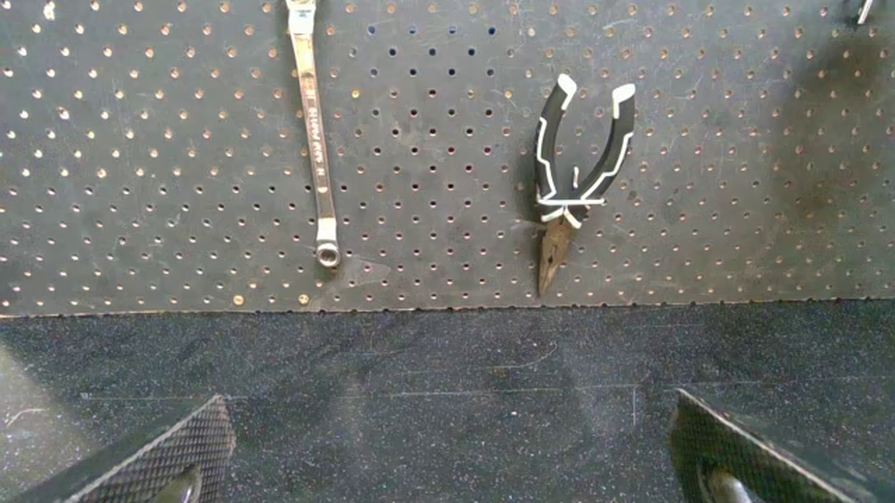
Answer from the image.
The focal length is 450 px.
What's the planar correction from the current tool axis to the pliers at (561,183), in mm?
74 right, 30 down
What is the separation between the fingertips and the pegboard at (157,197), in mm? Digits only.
321
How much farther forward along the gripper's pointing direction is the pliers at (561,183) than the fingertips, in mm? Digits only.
257
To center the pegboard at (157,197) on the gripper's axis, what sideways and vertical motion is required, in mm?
221 left, 37 down
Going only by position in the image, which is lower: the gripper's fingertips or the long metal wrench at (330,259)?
the gripper's fingertips
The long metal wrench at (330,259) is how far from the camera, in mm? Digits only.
353
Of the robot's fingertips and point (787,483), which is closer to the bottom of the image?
point (787,483)
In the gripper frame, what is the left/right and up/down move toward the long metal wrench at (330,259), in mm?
99 left, 88 down
